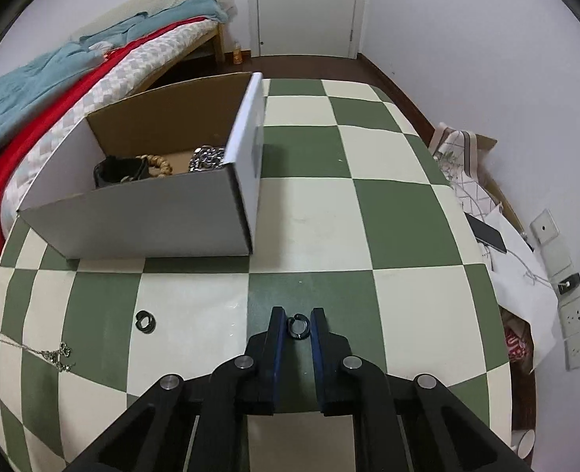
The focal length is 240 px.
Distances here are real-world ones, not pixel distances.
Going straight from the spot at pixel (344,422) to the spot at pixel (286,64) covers 2064 mm.
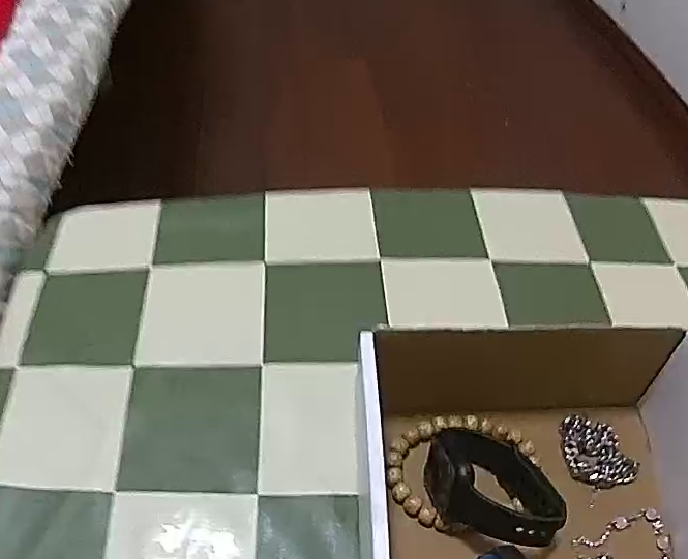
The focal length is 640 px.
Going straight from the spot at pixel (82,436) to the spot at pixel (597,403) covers 300 mm.
